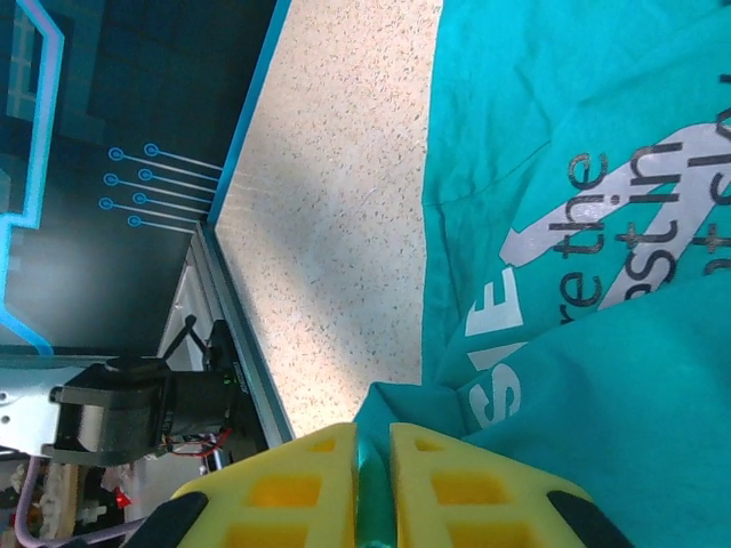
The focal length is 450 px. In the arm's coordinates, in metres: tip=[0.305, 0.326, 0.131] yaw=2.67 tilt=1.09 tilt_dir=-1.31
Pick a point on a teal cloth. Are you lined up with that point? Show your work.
Teal cloth: at (577, 222)
Going straight down, the gripper lands at: (566, 427)
Offset right in the image ≈ 0.008 m
Offset up in the image ≈ 0.067 m
Image right, in the arm's axes = (cos(yaw), sin(yaw)) = (cos(2.67), sin(2.67)) = (-0.891, 0.454)
Image up, in the arm's axes = (-sin(yaw), cos(yaw)) = (-0.454, -0.891)
Move = offset right × image right + offset up × image up = 0.008 × (-0.891, 0.454) + 0.067 × (-0.454, -0.891) = (-0.038, -0.056) m
Goal = tip + move = (0.305, 0.326) + (-0.038, -0.056) = (0.267, 0.270) m
Distance to move = √((-0.038)² + (-0.056)²) = 0.068 m
Lined up (within 0.02 m)? 0.068 ≥ 0.02, so no
